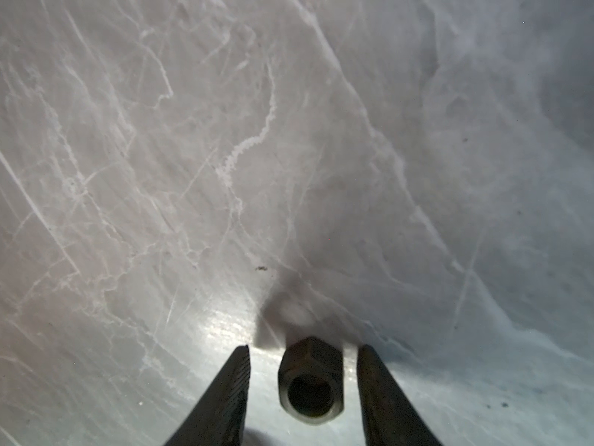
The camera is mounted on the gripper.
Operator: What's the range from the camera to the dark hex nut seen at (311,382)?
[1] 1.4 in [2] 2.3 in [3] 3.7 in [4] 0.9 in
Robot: 3
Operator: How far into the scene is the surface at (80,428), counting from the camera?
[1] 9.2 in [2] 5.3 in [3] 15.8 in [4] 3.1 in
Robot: 2
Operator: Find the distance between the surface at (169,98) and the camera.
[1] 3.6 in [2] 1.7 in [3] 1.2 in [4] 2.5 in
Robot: 1
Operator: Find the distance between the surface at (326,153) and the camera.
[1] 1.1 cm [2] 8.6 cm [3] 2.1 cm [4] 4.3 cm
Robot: 2
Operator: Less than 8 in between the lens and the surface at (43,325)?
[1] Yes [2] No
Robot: 1
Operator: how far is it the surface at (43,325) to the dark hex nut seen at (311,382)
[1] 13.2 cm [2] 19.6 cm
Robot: 1
